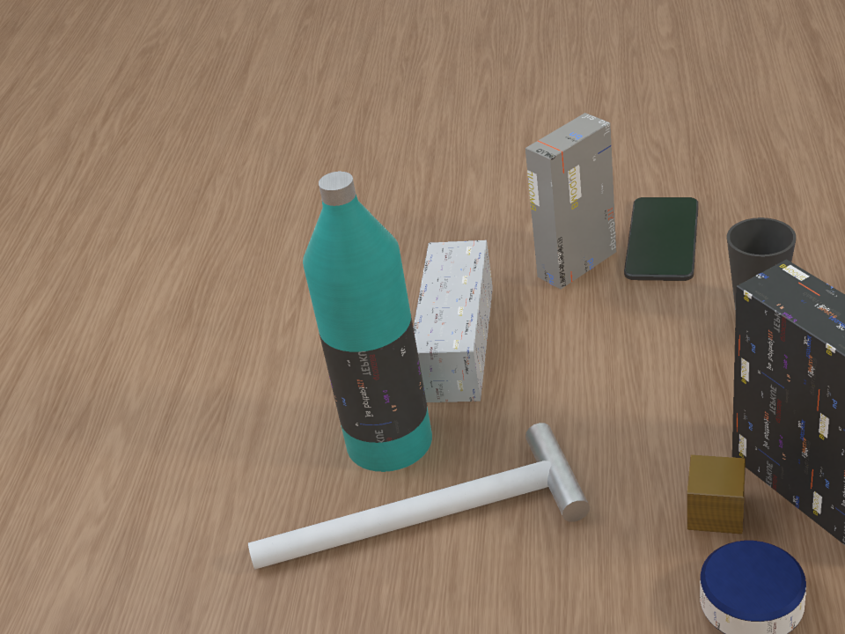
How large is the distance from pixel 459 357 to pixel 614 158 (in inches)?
19.40

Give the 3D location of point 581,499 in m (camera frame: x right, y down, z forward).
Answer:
(0.144, 0.166, 1.142)

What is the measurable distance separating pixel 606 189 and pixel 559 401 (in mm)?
270

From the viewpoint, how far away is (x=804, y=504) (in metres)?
1.120

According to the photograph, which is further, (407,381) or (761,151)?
(761,151)

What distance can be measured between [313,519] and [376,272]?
10.29 inches

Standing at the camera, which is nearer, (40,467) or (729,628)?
(729,628)

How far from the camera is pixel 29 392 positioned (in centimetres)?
141.4

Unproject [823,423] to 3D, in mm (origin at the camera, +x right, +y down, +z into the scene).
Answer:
(333, 89, 1044)

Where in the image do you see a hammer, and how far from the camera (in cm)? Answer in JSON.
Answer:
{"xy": [437, 504], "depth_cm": 116.5}

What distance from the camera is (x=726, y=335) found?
1332mm

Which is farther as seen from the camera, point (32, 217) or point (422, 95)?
point (422, 95)

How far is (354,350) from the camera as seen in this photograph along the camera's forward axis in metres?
1.145

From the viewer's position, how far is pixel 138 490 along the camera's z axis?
49.80 inches

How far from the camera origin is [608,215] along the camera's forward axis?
1.433 meters

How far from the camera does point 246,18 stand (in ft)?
7.014

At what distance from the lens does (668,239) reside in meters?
1.465

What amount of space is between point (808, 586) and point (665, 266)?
0.463 m
